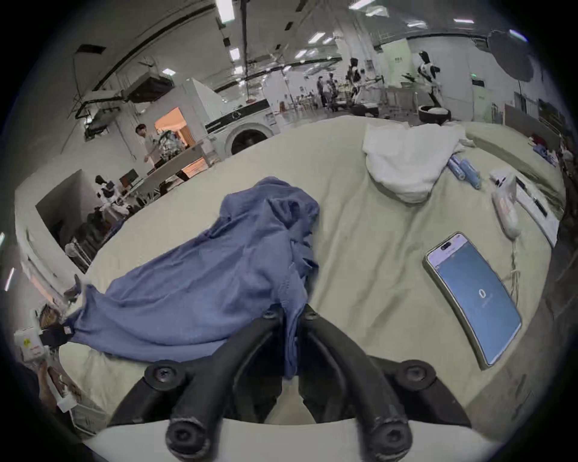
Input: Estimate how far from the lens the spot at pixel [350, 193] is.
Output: 27.3 cm
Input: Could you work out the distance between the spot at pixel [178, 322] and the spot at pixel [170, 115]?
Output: 701.1 cm
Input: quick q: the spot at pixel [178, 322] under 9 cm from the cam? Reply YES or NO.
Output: NO
